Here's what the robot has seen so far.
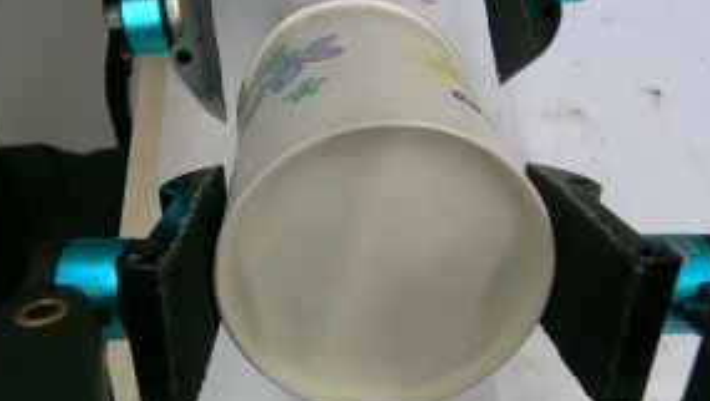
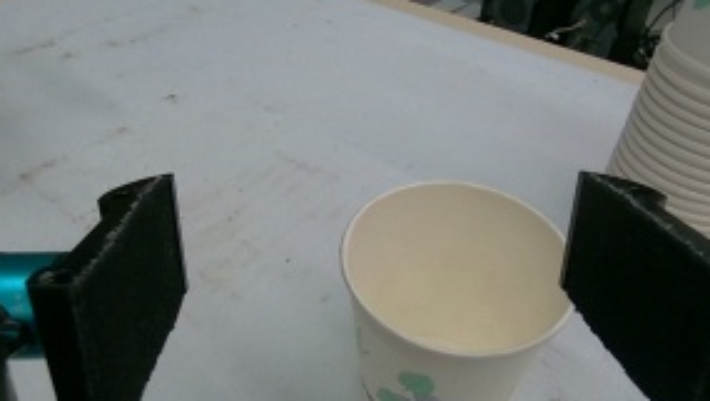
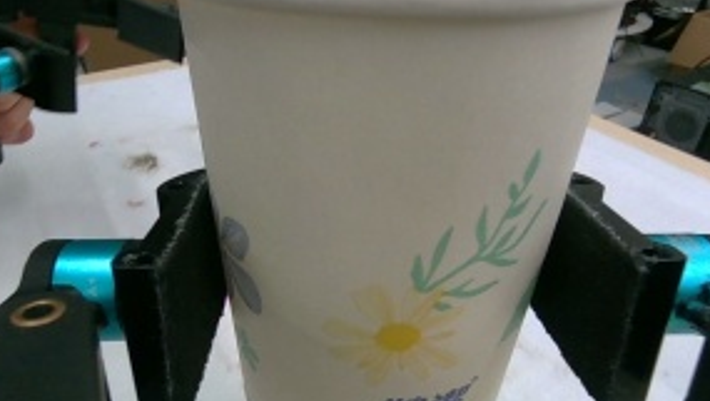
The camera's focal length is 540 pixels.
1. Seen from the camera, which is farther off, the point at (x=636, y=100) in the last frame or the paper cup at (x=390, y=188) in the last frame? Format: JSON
{"value": "point at (x=636, y=100) in the last frame"}
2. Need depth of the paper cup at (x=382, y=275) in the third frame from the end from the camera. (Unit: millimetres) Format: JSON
{"value_mm": 88}
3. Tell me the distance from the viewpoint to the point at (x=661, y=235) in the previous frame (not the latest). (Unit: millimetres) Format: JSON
{"value_mm": 83}
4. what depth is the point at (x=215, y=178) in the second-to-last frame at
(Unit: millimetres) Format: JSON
{"value_mm": 324}
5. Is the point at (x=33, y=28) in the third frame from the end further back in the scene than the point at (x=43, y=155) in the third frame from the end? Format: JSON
{"value": true}
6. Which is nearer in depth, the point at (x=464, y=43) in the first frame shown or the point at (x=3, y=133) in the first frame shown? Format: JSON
{"value": "point at (x=464, y=43) in the first frame shown"}
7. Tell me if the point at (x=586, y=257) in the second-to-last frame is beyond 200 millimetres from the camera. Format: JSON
{"value": false}
